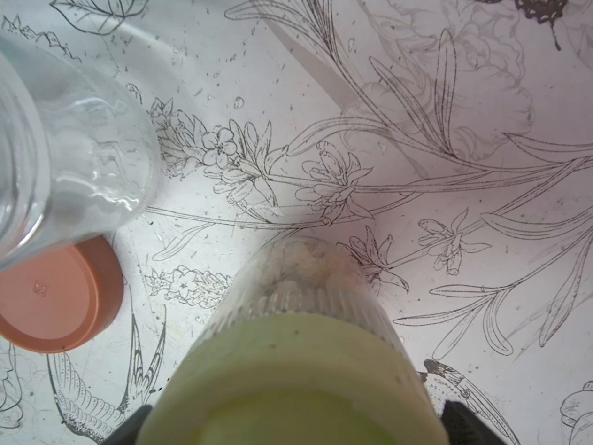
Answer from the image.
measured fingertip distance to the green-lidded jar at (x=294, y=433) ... 3 centimeters
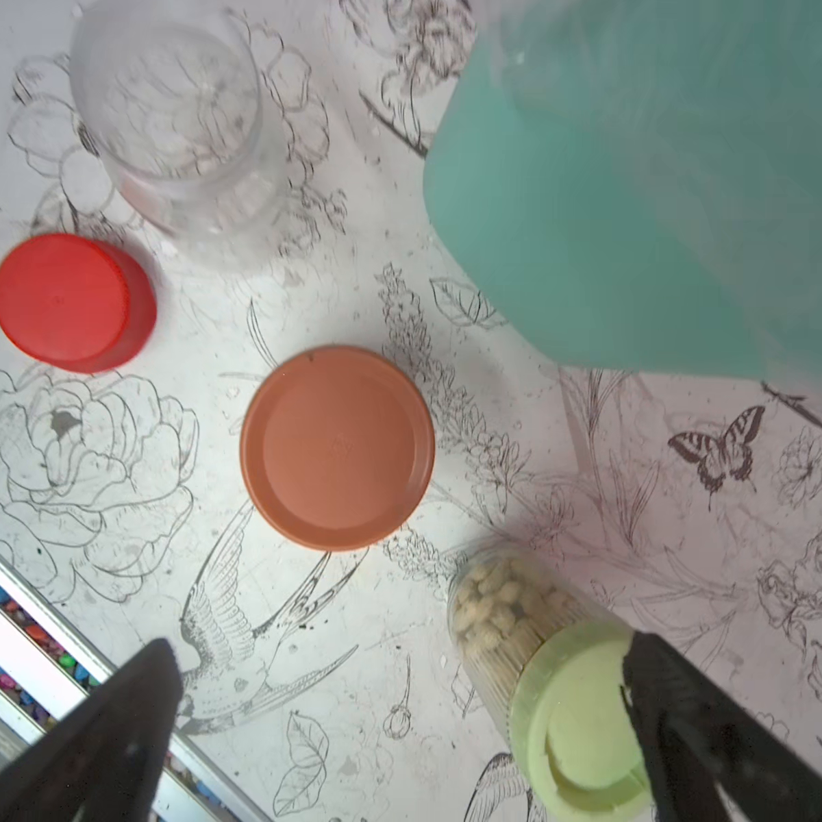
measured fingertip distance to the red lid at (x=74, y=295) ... 25 centimeters
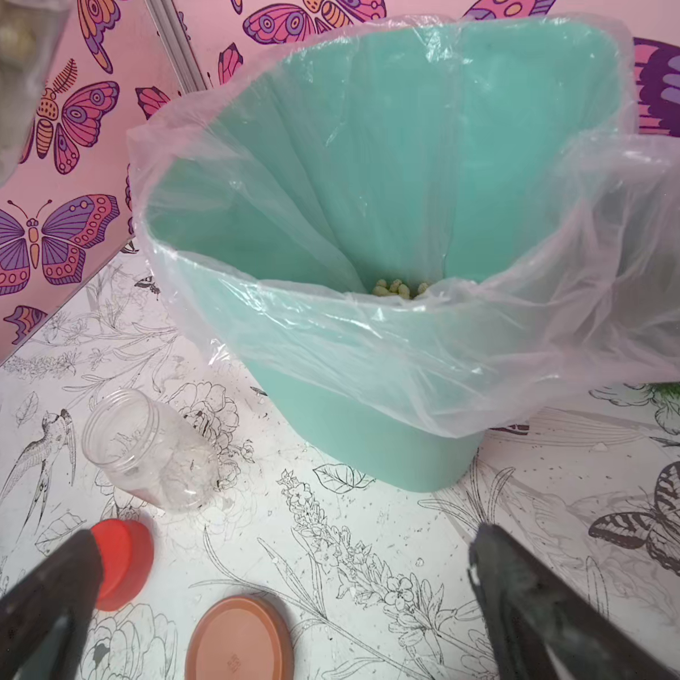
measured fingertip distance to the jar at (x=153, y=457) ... 24 centimeters
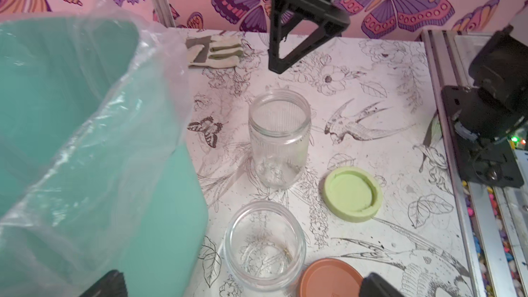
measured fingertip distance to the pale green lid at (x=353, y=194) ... 31 centimeters
